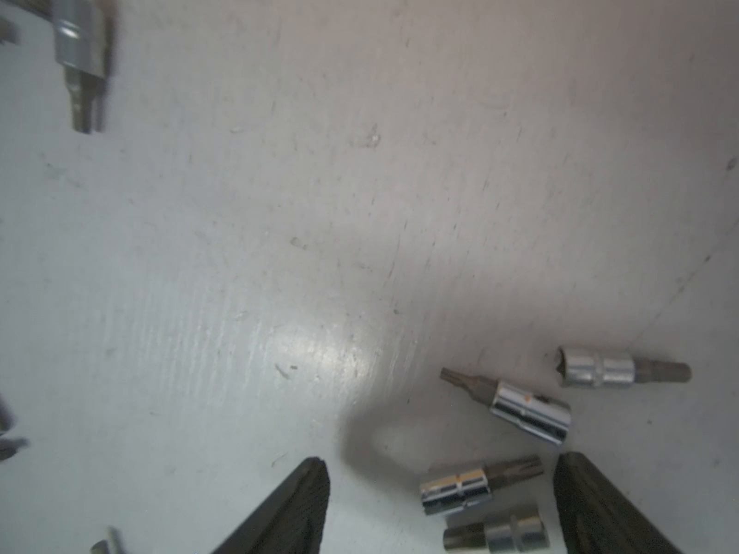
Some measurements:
Where along the depth axis is the spot at pixel x=287, y=381, counting from the camera? (in mm)
Around 105 mm.
For this image, determine the depth of the spot at pixel x=481, y=264. (in mm)
87 mm or so.
Depth of the spot at pixel x=328, y=321 from the viewer? (in mm)
Approximately 100 mm.
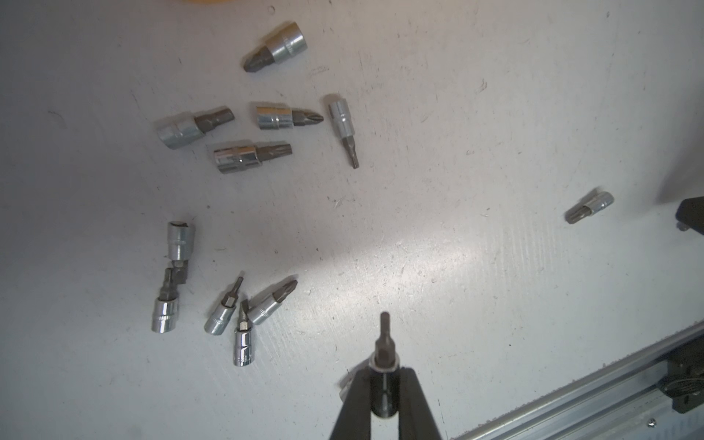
Where along the depth axis is the spot at pixel x=304, y=254, counting from the camera? (in mm)
Around 157 mm.
For this image, determine the depth of the spot at pixel x=187, y=35. (in mm)
123 mm or so.
Depth of the spot at pixel x=164, y=62 from the viewer? (in mm)
Approximately 123 mm.
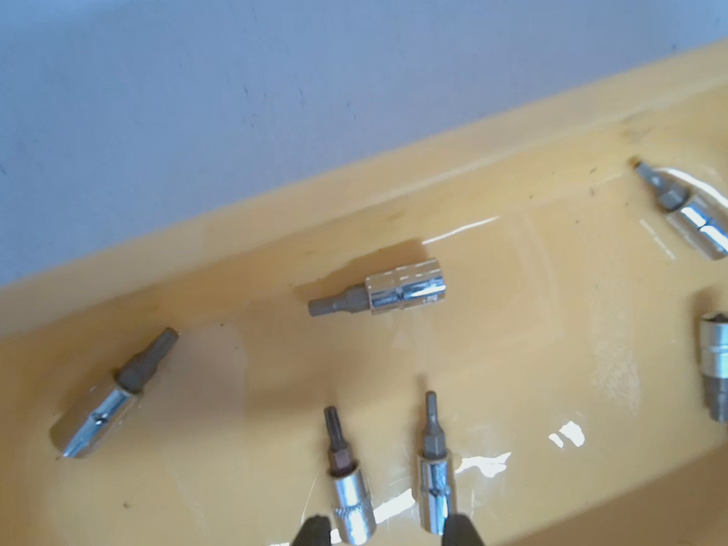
Where along the depth axis is the spot at pixel x=446, y=454, counting from the camera? (in mm)
Around 133 mm.
For this image, determine the depth of the spot at pixel x=467, y=103. (in mm)
126 mm or so.
Depth of the spot at pixel x=582, y=67 from the viewer? (in mm)
Approximately 131 mm.
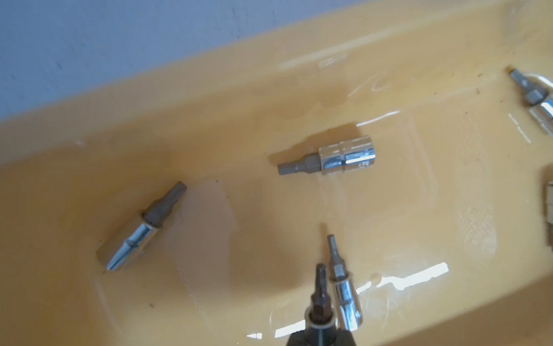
Where along the depth axis is the spot at pixel x=411, y=118, counting from the camera? (in mm)
Around 109 mm.
For this image, determine the depth of the spot at pixel x=529, y=239. (in mm)
119 mm or so.
Depth of the spot at pixel x=188, y=256 from the viewer? (in mm)
Approximately 115 mm.
